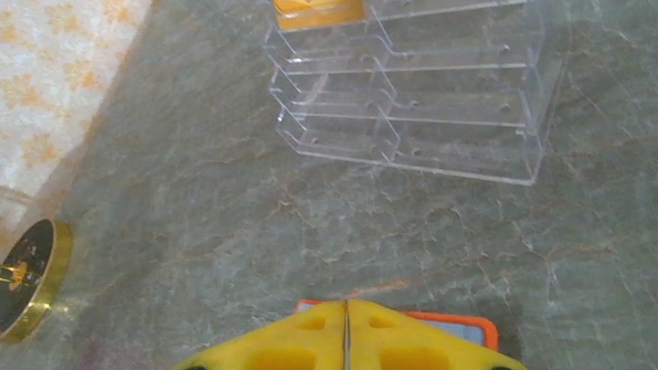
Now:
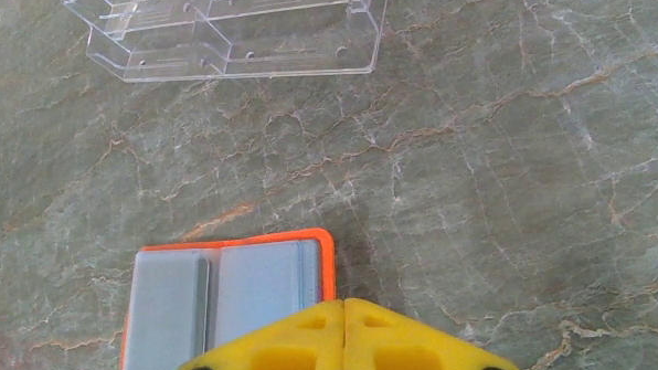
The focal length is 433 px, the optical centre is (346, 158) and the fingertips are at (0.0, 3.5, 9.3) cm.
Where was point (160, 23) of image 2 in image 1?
[343, 114]
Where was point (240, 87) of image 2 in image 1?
[404, 177]
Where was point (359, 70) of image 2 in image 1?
[520, 181]
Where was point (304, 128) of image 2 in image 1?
[463, 223]
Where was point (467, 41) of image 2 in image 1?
[629, 173]
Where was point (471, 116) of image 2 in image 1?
[631, 242]
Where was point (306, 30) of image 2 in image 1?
[470, 138]
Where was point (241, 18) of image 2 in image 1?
[416, 122]
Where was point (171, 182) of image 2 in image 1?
[333, 247]
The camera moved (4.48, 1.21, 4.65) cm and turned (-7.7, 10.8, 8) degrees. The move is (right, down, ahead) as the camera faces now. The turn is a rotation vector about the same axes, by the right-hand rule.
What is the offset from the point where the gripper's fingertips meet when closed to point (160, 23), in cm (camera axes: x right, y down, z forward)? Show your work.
Match in image 1: (343, 114)
Lens distortion: small
Corrected for the turn = (343, 114) rotated by (7.7, -10.8, -8) degrees = (249, 59)
Disparity in x = 249 - 160 = 89 px
Pixels from centre = 249 - 346 = -97 px
Depth = (focal length × move right - pixels from centre × move ahead) / disparity = (433 × 4.48 - (-97) × 4.65) / 89 = (1939.84 - (-451.05)) / 89 = 2390.89 / 89 = 26.9 cm
Right of the camera ≈ -11.7 cm
Down from the camera ≈ -8.5 cm
From the fingertips = (right, down, depth) - fingertips = (-11.7, -8.5, 26.9) - (0.0, 3.5, 9.3) = (-11.7, -12.0, 17.6) cm
Between the fingers? no
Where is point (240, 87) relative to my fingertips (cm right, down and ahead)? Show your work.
Match in image 1: (404, 177)
Lens distortion: small
Corrected for the turn = (404, 177) rotated by (7.7, -10.8, -8) degrees = (320, 116)
Disparity in x = 320 - 240 = 80 px
Pixels from centre = 320 - 346 = -26 px
Depth = (focal length × move right - pixels from centre × move ahead) / disparity = (433 × 4.48 - (-26) × 4.65) / 80 = (1939.84 - (-120.9)) / 80 = 2060.74 / 80 = 25.8 cm
Right of the camera = (x - centre x) × depth / focal length = (240 - 346) × 25.8 / 433 = -6.3 cm
Down from the camera = (y - centre y) × depth / focal length = (87 - 158) × 25.8 / 433 = -4.2 cm
From the fingertips = (right, down, depth) - fingertips = (-6.3, -4.2, 25.8) - (0.0, 3.5, 9.3) = (-6.3, -7.7, 16.5) cm
Between the fingers? no
